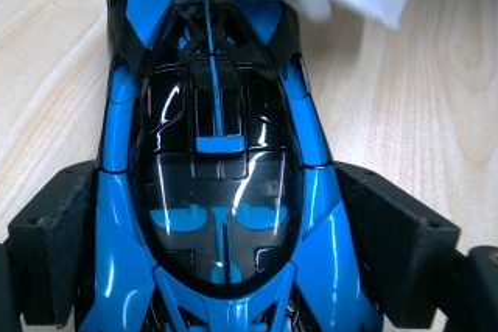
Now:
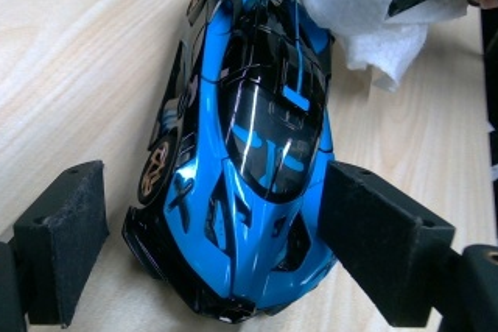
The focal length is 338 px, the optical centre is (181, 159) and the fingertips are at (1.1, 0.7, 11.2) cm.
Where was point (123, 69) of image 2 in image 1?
[85, 141]
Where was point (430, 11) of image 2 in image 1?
out of view
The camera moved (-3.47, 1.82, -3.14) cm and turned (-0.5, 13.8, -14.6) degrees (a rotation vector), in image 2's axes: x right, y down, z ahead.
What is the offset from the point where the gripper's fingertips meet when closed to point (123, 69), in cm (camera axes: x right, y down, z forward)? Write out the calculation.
Match in image 1: (85, 141)
Lens distortion: small
Corrected for the turn = (85, 141) rotated by (0.5, -13.8, 14.6) degrees = (-1, 99)
Parallax in x = -1 - 123 = -124 px
Pixels from centre = -1 - 181 = -182 px
Depth = (focal length × move right - pixels from centre × move ahead) / parallax = (338 × (-3.47) - (-182) × (-3.14)) / (-124) = (-1172.86 - 571.48) / (-124) = -1744.34 / (-124) = 14.1 cm
Right of the camera = (x - centre x) × depth / focal length = (123 - 181) × 14.1 / 338 = -2.4 cm
Down from the camera = (y - centre y) × depth / focal length = (69 - 159) × 14.1 / 338 = -3.8 cm
From the fingertips = (right, down, depth) - fingertips = (-2.4, -3.8, 14.1) - (1.1, 0.7, 11.2) = (-3.5, -4.5, 2.9) cm
If I closed now, would that point be between the fingertips? no
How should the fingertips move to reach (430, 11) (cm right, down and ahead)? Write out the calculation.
Match in image 1: out of view, so can't triangulate
Estimated depth ≈ 14.2 cm
Right of the camera ≈ 10.6 cm
Down from the camera ≈ -6.3 cm
From the fingertips = (right, down, depth) - fingertips = (10.6, -6.3, 14.2) - (1.1, 0.7, 11.2) = (9.5, -7.0, 3.0) cm
If I closed now, would that point be between the fingertips? no
